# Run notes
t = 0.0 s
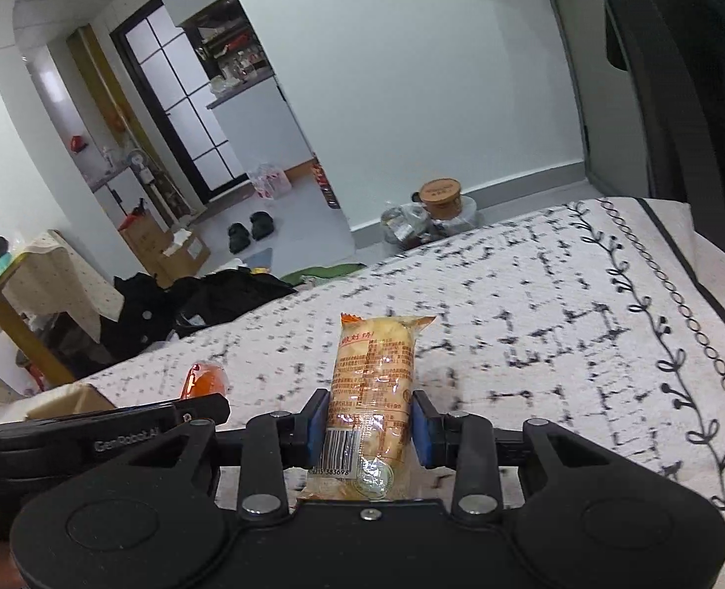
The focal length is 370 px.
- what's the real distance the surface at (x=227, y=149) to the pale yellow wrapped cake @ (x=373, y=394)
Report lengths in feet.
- approx. 10.3 feet
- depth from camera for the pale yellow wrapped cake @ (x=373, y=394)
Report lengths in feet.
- approx. 0.4 feet
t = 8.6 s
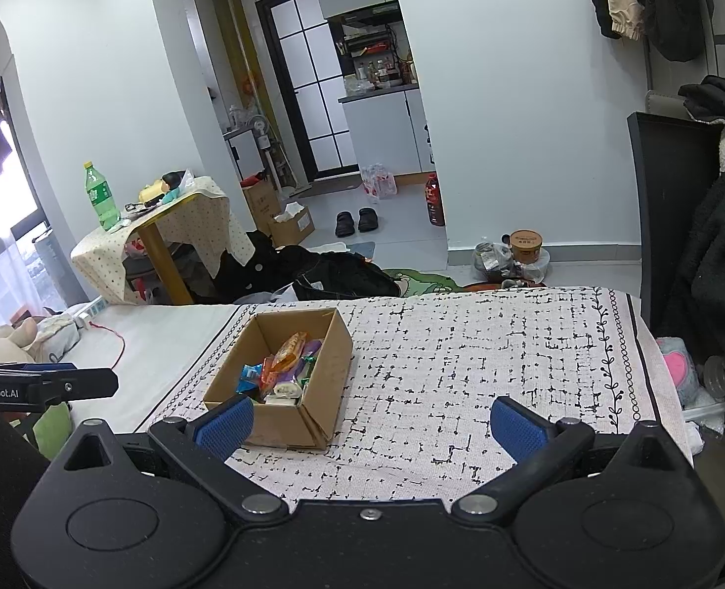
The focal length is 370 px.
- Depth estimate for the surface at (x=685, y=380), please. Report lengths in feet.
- approx. 1.0 feet
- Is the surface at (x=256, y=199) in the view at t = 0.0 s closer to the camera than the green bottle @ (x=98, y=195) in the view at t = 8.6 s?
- nope
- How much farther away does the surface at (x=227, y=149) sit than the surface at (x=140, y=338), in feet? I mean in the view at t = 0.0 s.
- approx. 4.8 feet
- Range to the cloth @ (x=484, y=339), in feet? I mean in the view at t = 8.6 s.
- approx. 1.8 feet
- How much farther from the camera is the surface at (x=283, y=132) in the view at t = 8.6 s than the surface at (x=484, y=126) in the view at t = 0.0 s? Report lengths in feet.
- 7.0 feet
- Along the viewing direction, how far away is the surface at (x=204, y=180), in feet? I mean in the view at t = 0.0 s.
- approx. 9.7 feet
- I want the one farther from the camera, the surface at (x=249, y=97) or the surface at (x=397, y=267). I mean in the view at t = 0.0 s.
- the surface at (x=249, y=97)
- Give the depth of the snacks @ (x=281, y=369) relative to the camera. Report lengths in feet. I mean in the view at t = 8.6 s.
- approx. 1.7 feet
